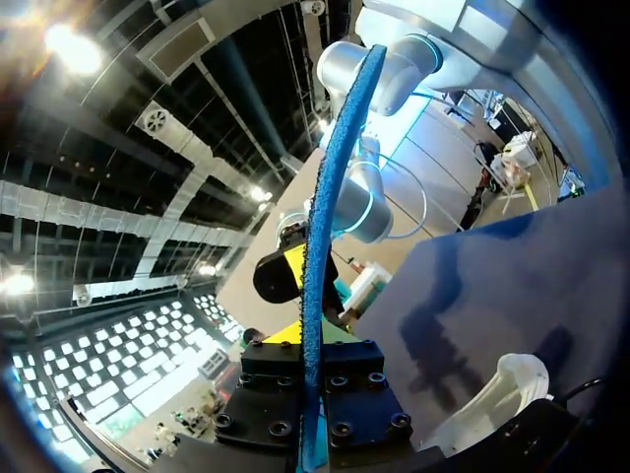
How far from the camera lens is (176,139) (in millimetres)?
3448

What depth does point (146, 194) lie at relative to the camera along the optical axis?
13.181 ft

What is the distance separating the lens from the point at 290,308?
239.7 cm

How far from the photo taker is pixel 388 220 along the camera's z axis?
1.415 feet

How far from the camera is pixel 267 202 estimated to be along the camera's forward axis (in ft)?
23.972

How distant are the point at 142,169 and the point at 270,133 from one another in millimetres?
3840

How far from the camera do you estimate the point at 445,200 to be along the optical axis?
205.7cm

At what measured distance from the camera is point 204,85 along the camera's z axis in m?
3.198

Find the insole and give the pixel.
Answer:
[323, 227]

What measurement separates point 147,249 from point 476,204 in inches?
291.29

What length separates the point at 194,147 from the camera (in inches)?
156.16

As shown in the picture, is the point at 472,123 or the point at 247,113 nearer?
the point at 472,123

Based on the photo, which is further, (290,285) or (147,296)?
(147,296)

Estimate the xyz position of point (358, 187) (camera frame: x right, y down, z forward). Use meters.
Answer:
(0.090, -0.106, 0.396)

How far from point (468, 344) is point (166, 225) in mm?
6396

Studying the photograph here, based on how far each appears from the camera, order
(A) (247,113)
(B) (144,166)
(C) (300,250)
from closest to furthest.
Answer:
1. (C) (300,250)
2. (B) (144,166)
3. (A) (247,113)

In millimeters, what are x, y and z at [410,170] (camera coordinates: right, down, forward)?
(1120, -807, 2106)

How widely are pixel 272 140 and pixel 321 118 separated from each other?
2259mm
